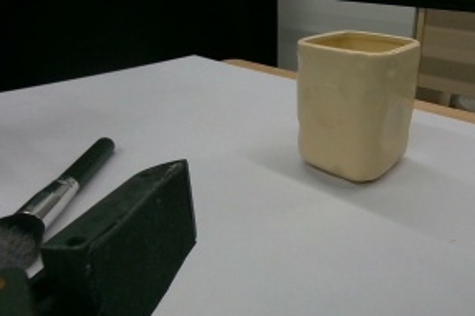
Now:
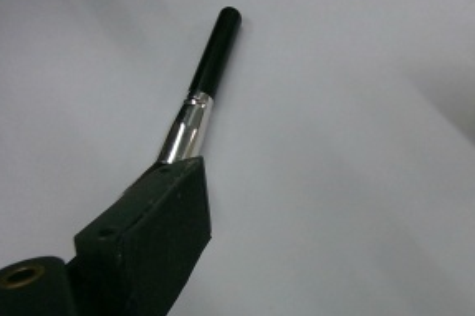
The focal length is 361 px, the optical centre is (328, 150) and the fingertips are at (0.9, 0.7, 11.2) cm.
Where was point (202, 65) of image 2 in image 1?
[76, 163]
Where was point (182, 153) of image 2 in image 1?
[41, 209]
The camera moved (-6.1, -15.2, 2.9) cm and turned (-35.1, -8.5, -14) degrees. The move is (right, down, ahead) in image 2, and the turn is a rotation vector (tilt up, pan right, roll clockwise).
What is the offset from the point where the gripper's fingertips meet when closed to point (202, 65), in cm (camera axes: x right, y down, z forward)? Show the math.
Match in image 1: (76, 163)
Lens distortion: small
Without the rotation = (76, 163) rotated by (35.1, 8.5, 14) degrees = (135, -143)
Parallax in y = -143 − 65 = -208 px
Pixels from centre = -143 − 150 = -293 px
Depth = (focal length × move down − pixels from centre × move ahead) / parallax = (361 × (-15.2) − (-293) × 2.9) / (-208) = (-5487.2 − (-849.7)) / (-208) = -4637.5 / (-208) = 22.3 cm
Right of the camera = (x − centre x) × depth / focal length = (202 − 328) × 22.3 / 361 = -7.8 cm
Down from the camera = (y − centre y) × depth / focal length = (65 − 150) × 22.3 / 361 = -5.3 cm
From the fingertips = (right, down, depth) − fingertips = (-7.8, -5.3, 22.3) − (0.9, 0.7, 11.2) = (-8.7, -6.0, 11.1) cm
Is that point where the fingertips would close? no
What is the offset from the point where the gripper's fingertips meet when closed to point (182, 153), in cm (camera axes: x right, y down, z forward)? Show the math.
Match in image 1: (41, 209)
Lens distortion: small
Without the rotation = (41, 209) rotated by (35.1, 8.5, 14) degrees = (107, -90)
Parallax in y = -90 − 153 = -243 px
Pixels from centre = -90 − 150 = -240 px
Depth = (focal length × move down − pixels from centre × move ahead) / parallax = (361 × (-15.2) − (-240) × 2.9) / (-243) = (-5487.2 − (-696)) / (-243) = -4791.2 / (-243) = 19.7 cm
Right of the camera = (x − centre x) × depth / focal length = (182 − 328) × 19.7 / 361 = -8.0 cm
Down from the camera = (y − centre y) × depth / focal length = (153 − 150) × 19.7 / 361 = 0.2 cm
From the fingertips = (right, down, depth) − fingertips = (-8.0, 0.2, 19.7) − (0.9, 0.7, 11.2) = (-8.9, -0.5, 8.5) cm
Is that point where the fingertips would close? no
